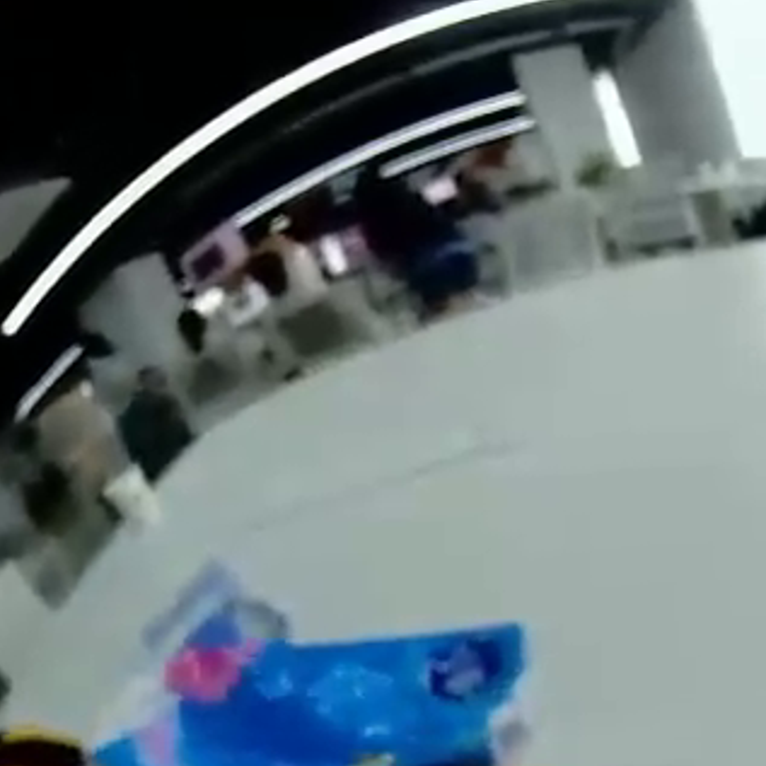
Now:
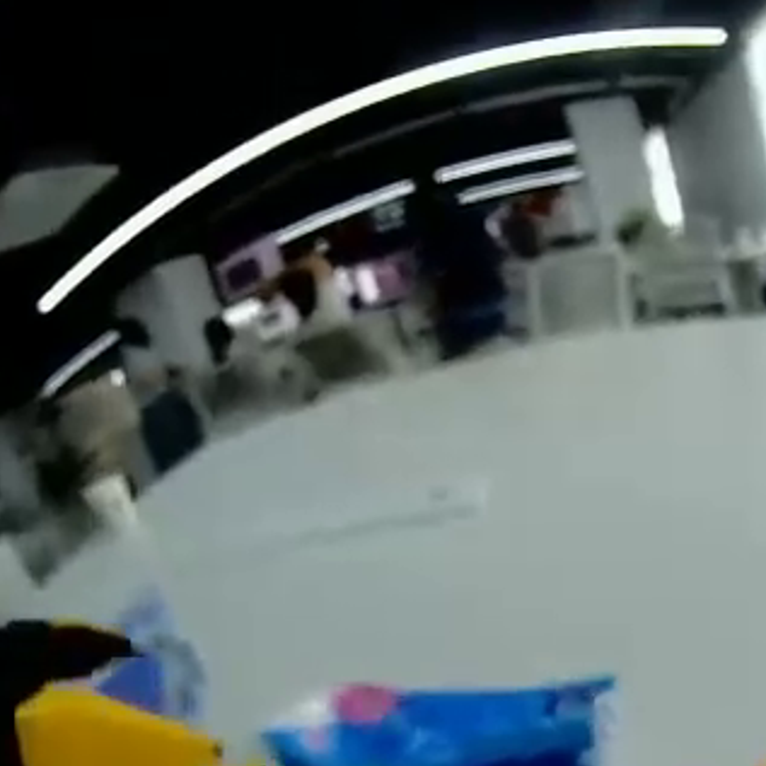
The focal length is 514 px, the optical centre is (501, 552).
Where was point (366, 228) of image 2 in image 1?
[324, 201]
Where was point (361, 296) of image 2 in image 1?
[330, 268]
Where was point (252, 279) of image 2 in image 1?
[217, 266]
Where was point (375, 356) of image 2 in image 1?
[354, 324]
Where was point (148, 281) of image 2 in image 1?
[111, 286]
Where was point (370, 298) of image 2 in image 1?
[339, 269]
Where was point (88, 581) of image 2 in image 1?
[118, 576]
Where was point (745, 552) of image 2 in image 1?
[764, 452]
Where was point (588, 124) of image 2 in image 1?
[535, 73]
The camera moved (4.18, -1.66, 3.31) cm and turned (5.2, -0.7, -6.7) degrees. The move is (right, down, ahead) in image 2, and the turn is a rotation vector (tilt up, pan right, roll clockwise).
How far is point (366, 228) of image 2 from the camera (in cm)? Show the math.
Match in image 1: (324, 201)
Lens distortion: too large to triangulate
Estimated depth ≈ 268.0 cm
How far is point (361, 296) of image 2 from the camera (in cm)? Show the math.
Match in image 1: (330, 268)
Lens distortion: too large to triangulate
Estimated depth ≈ 293.6 cm
